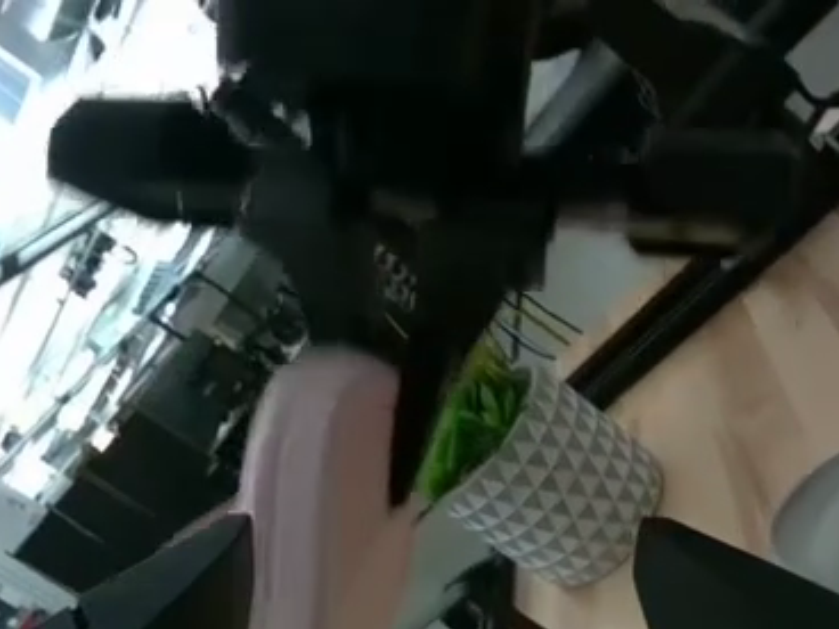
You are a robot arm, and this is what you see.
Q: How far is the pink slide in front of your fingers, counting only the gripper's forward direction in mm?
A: 62 millimetres
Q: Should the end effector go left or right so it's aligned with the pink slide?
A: left
